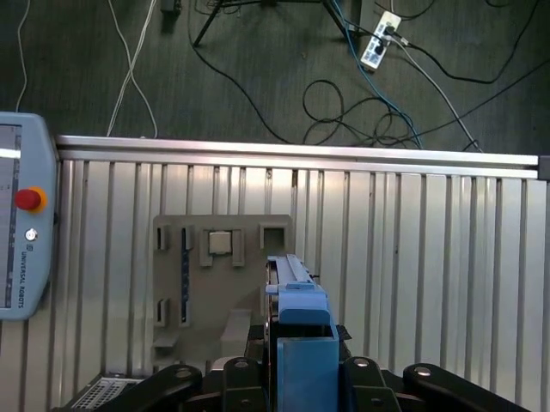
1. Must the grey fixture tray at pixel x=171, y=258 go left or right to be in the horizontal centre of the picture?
right
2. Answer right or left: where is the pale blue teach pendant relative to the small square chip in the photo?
left
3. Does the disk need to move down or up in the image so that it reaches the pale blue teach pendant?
up
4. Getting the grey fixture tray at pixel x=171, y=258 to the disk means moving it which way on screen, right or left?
right
